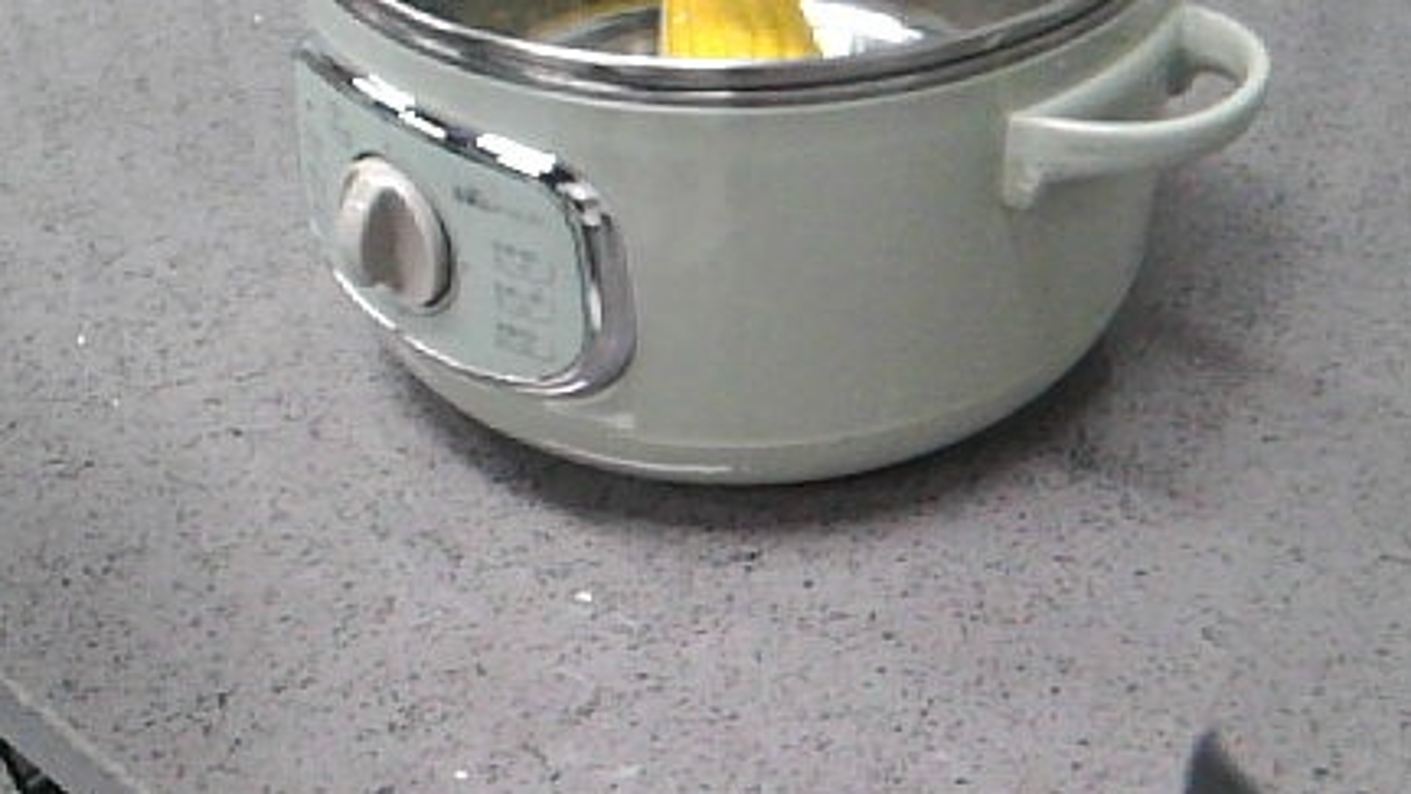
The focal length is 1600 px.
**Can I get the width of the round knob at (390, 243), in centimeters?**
Probably around 2.9 centimeters.

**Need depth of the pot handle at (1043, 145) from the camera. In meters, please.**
0.367 meters, roughly.

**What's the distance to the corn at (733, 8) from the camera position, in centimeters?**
Maybe 47.0 centimeters.

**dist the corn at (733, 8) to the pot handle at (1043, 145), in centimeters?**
Best guess: 13.9 centimeters.

